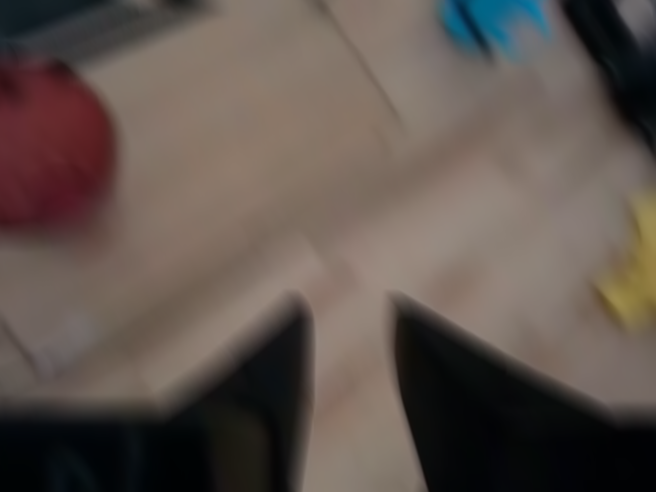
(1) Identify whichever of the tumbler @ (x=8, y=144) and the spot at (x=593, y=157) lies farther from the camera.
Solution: The spot at (x=593, y=157).
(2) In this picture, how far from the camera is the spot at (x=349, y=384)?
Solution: Around 18.1 inches.
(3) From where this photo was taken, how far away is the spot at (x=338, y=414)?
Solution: Around 17.7 inches.
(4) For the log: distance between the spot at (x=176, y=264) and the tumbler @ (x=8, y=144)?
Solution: Around 7.2 inches.
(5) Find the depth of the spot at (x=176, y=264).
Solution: Around 14.7 inches.
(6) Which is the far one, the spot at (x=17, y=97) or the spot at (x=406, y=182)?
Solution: The spot at (x=406, y=182).
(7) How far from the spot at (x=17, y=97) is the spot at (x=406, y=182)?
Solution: Around 15.6 inches.
